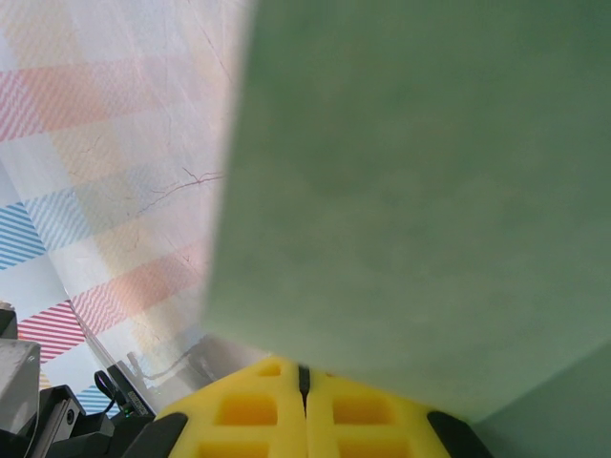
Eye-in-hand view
Query: Depth comparison between the spot at 583,168 and the spot at 286,166: which is farther?
Result: the spot at 286,166
Query: How far into the scene is the spot at 168,343, counting from the camera?
Result: about 206mm
Query: Which is nearer in depth, the spot at 269,360 or the spot at 511,378?
Result: the spot at 511,378
Query: Quick one: how much further out is the spot at 47,176 than the spot at 534,95?
Result: about 242mm
Query: Using depth, how far is the spot at 511,378 from the spot at 47,176?
Result: about 322mm
Query: Not the pixel distance, the real one: how far is the spot at 269,360 from the spot at 168,343?
Result: about 144mm
